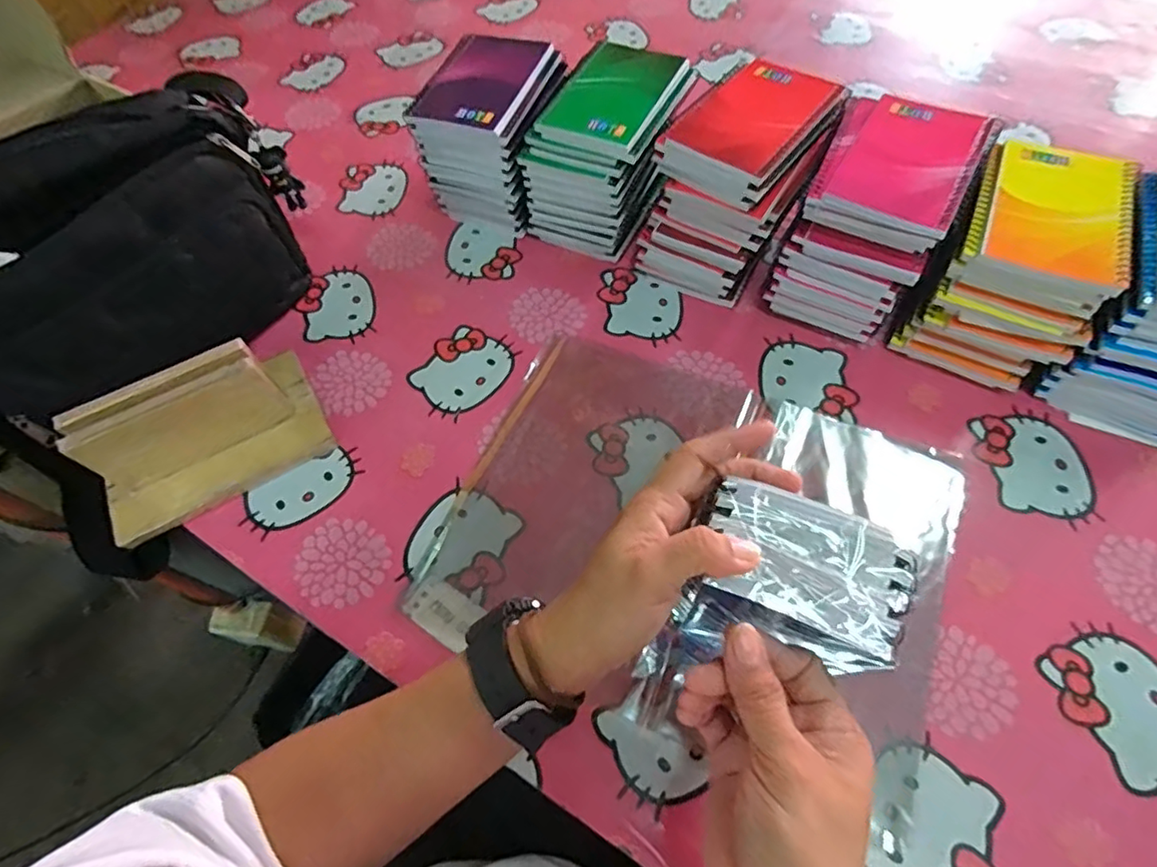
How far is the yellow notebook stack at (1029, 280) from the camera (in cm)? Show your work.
Opposite edges: (1095, 154), (972, 381)
Physical size ≈ 19.5 cm
Size in the image = √((1095 - 972)² + (381 - 154)²) = 258 px
Focal length ≈ 570 px
Depth = focal length × physical size / size in the image = 570 × 19.5 / 258 = 43.1 cm
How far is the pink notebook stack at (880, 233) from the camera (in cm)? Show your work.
Opposite edges: (930, 104), (822, 331)
Physical size ≈ 19.9 cm
Size in the image = √((930 - 822)² + (331 - 104)²) = 251 px
Depth = focal length × physical size / size in the image = 570 × 19.9 / 251 = 45.2 cm
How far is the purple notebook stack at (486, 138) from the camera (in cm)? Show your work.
Opposite edges: (500, 37), (453, 219)
Physical size ≈ 17.6 cm
Size in the image = √((500 - 453)² + (219 - 37)²) = 188 px
Depth = focal length × physical size / size in the image = 570 × 17.6 / 188 = 53.4 cm
